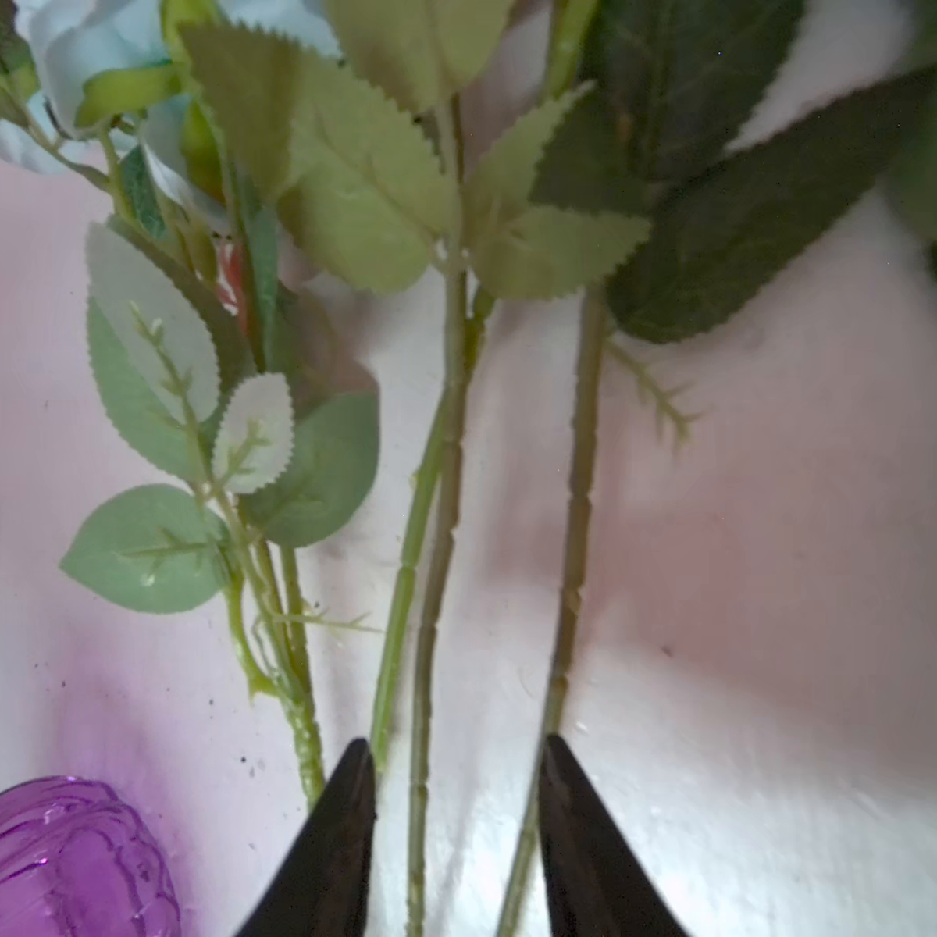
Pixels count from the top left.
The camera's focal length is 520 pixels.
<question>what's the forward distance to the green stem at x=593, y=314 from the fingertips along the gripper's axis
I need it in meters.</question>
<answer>0.052 m.</answer>
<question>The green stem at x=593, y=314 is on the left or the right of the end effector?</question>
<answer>Right.</answer>
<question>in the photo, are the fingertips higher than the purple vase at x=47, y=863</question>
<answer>Yes.</answer>
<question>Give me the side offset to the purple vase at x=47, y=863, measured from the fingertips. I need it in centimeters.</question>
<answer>12.5 cm to the left.</answer>
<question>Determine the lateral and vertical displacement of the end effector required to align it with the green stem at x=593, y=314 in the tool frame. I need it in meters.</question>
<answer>0.033 m to the right, 0.064 m up.</answer>
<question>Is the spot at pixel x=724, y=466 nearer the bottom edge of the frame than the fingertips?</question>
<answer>No.</answer>
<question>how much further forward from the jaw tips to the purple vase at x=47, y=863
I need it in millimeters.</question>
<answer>35 mm.</answer>
